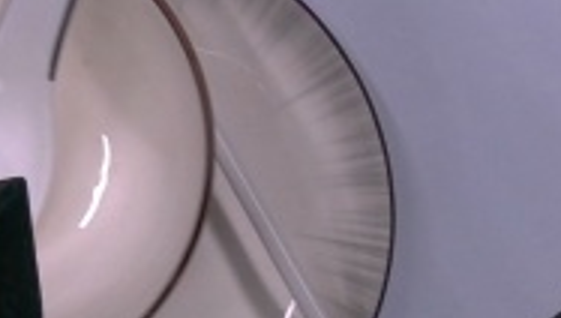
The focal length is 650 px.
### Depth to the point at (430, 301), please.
236 mm

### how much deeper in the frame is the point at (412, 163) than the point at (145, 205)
42 mm

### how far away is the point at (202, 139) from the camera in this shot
154 mm

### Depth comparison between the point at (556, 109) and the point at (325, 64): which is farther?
the point at (556, 109)

